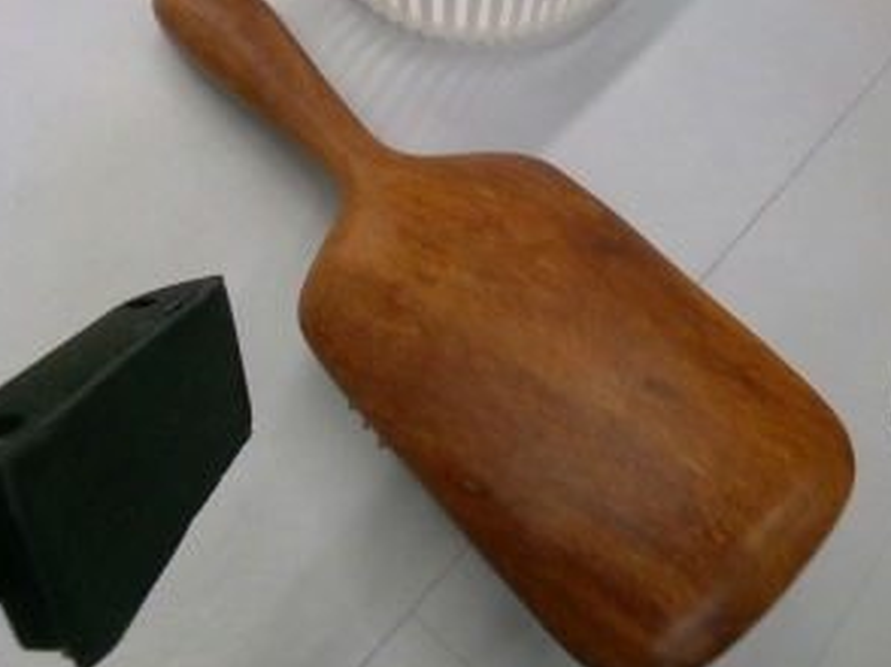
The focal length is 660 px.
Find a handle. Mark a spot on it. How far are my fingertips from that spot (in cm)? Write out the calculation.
Where the fingertips would meet: pixel (559, 332), depth ~ 10.8 cm
Handle: pixel (228, 31), depth ~ 18.5 cm
Forward = object depth - fingertip depth = 18.5 - 10.8 = 7.7 cm
Right of the fingertips ~ -9.0 cm
Down from the fingertips ~ -8.9 cm
Distance = sqrt(forward**2 + right**2 + down**2) = sqrt(7.7**2 + (-9.0)**2 + (-8.9)**2) = 14.8 cm
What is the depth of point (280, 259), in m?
0.188
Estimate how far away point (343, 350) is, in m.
0.147
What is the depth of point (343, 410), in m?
0.178
